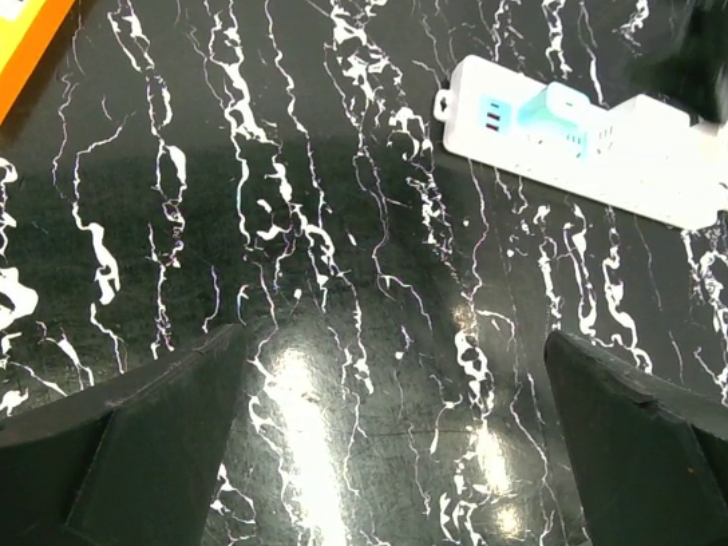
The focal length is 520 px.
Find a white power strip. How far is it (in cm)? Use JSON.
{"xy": [634, 157], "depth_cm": 41.4}
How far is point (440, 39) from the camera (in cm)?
46.0
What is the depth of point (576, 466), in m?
0.128
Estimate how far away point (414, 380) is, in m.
0.403
